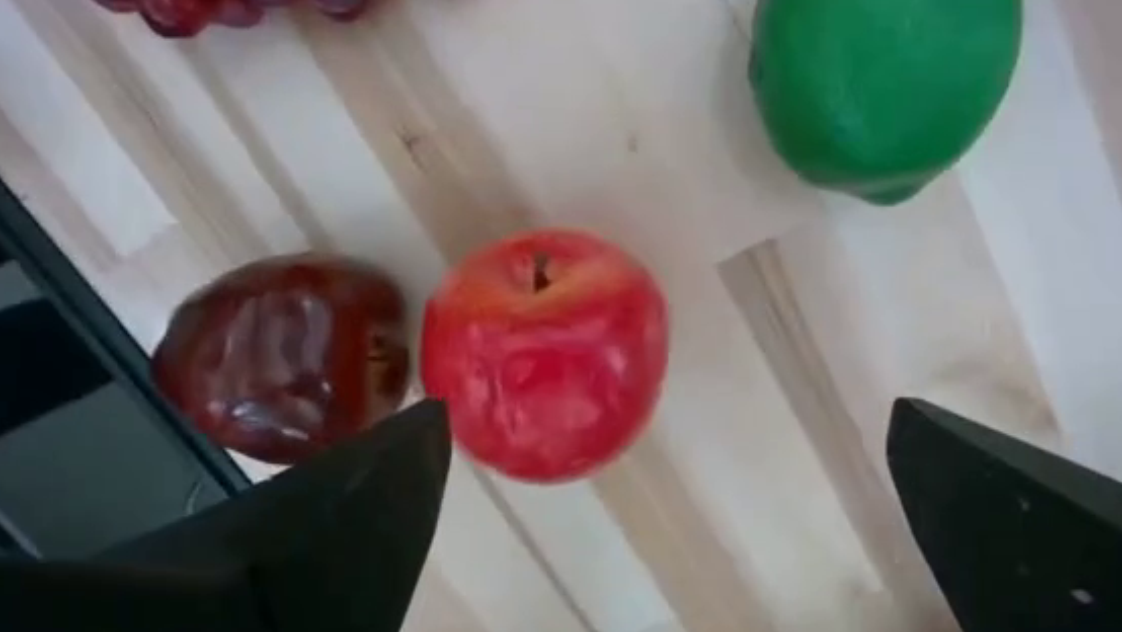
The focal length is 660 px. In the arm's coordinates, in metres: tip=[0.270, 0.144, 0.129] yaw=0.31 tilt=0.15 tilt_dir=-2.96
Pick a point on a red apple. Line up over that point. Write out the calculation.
Red apple: pixel (547, 335)
Going straight down, the gripper lands at: (690, 234)
Error right in the image ≈ -0.037 m
Error up in the image ≈ -0.012 m
Image right, in the arm's axes = (cos(yaw), sin(yaw)) = (cos(0.31), sin(0.31)) = (0.952, 0.305)
Image up, in the arm's axes = (-sin(yaw), cos(yaw)) = (-0.305, 0.952)
Move = error right × image right + error up × image up = -0.037 × (0.952, 0.305) + (-0.012) × (-0.305, 0.952) = (-0.032, -0.023) m
Goal = tip + move = (0.270, 0.144) + (-0.032, -0.023) = (0.238, 0.121) m
Distance to move = √((-0.032)² + (-0.023)²) = 0.039 m
Lined up already (within 0.02 m)? 0.039 ≥ 0.02, so no
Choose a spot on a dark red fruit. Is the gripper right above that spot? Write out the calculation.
Dark red fruit: pixel (179, 9)
Going straight down, the gripper lands at: (690, 234)
Error right in the image ≈ -0.157 m
Error up in the image ≈ 0.077 m
Image right, in the arm's axes = (cos(yaw), sin(yaw)) = (cos(0.31), sin(0.31)) = (0.952, 0.305)
Image up, in the arm's axes = (-sin(yaw), cos(yaw)) = (-0.305, 0.952)
Move = error right × image right + error up × image up = -0.157 × (0.952, 0.305) + 0.077 × (-0.305, 0.952) = (-0.173, 0.025) m
Goal = tip + move = (0.270, 0.144) + (-0.173, 0.025) = (0.097, 0.169) m
Distance to move = √((-0.173)² + 0.025²) = 0.175 m
Lined up (within 0.02 m)? 0.175 ≥ 0.02, so no
